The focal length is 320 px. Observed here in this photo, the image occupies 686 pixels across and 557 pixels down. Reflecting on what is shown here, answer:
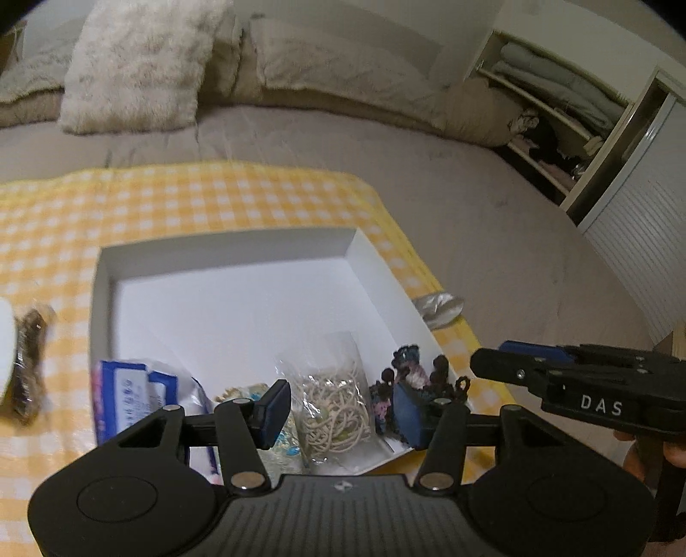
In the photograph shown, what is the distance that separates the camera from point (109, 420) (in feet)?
0.529

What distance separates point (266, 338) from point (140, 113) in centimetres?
57.0

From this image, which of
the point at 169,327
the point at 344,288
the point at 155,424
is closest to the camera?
the point at 155,424

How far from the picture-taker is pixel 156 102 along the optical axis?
469mm

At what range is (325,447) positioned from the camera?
24.1 centimetres

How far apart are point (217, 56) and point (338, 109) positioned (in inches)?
15.90

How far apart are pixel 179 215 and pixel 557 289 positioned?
2.529ft

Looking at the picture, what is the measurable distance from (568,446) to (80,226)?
51.1cm

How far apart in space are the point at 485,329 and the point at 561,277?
0.430m

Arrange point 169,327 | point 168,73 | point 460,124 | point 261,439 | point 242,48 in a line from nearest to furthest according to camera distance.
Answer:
point 261,439, point 169,327, point 168,73, point 242,48, point 460,124

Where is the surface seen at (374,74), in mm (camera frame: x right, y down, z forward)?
(105, -766, 812)

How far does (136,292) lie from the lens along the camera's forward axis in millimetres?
294

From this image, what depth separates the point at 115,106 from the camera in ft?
1.404

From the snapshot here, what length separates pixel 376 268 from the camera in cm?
38.8

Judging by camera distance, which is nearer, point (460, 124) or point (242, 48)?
point (242, 48)

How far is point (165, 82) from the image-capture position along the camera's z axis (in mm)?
455

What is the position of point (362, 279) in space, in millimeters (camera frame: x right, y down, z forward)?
(27, -44, 411)

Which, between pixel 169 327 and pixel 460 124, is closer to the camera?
pixel 169 327

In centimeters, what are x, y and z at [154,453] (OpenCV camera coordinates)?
(-4.6, 3.4, 6.3)

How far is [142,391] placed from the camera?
0.190 meters

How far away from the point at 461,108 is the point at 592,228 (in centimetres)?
72.3

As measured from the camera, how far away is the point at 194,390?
23.5cm

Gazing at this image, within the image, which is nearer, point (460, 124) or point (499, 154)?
point (460, 124)
